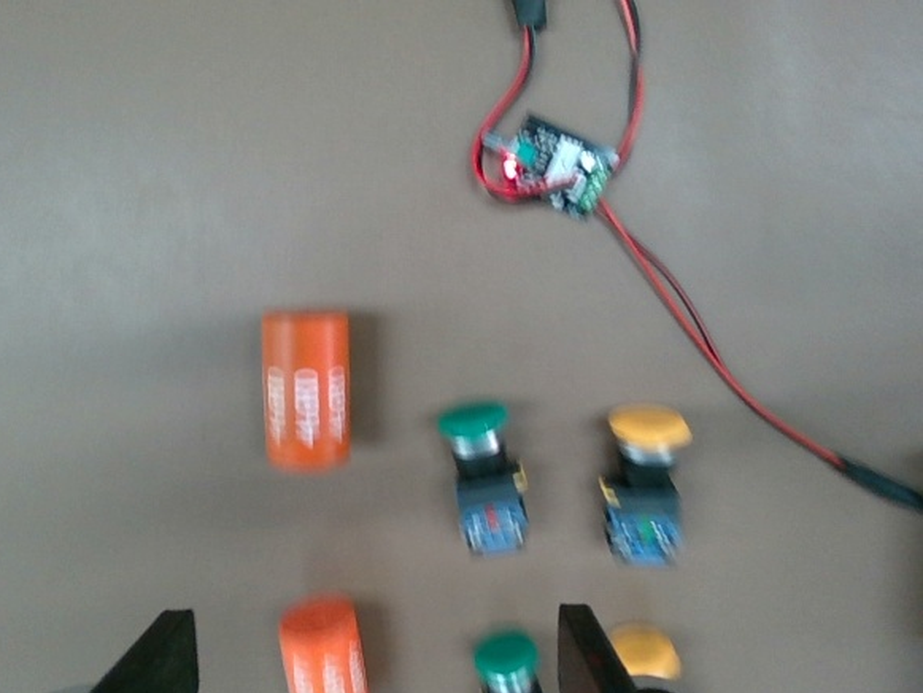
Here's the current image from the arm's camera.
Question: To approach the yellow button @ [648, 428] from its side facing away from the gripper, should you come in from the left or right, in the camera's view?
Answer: Right.

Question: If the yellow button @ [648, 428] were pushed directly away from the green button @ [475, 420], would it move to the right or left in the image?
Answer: Right.

